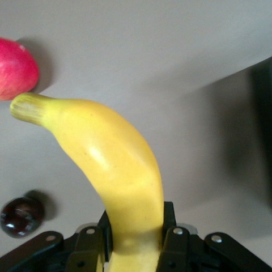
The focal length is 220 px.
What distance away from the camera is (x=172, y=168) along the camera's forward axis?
12.82 inches

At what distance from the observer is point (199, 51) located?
0.283 m

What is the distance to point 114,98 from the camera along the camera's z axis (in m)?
0.316

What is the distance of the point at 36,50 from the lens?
1.042ft

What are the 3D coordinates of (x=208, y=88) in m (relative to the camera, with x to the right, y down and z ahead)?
(0.098, -0.064, 0.292)

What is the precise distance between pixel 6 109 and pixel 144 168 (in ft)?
1.001

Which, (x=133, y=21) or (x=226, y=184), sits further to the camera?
(x=226, y=184)

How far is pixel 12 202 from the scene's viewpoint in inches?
13.42

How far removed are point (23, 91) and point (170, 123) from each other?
200 mm

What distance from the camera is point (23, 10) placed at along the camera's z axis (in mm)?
308

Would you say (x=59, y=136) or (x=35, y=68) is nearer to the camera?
(x=59, y=136)

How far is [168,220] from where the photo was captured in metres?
0.130

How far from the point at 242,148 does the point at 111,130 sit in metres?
0.247

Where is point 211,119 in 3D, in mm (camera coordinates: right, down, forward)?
(106, -23, 300)

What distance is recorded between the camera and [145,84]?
0.304 metres

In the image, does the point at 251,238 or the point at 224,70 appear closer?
the point at 224,70

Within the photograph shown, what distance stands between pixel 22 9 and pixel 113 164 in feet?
0.981
